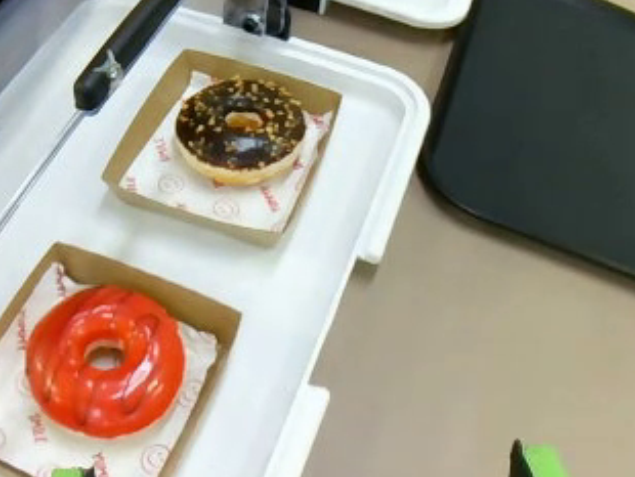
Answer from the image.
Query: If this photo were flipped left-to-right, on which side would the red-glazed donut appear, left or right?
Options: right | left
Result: right
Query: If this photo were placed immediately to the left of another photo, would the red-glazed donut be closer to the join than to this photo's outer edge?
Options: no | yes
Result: no
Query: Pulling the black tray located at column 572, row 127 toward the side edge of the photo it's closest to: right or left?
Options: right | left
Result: right
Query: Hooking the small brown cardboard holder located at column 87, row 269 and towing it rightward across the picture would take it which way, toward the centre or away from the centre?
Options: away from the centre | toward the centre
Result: toward the centre
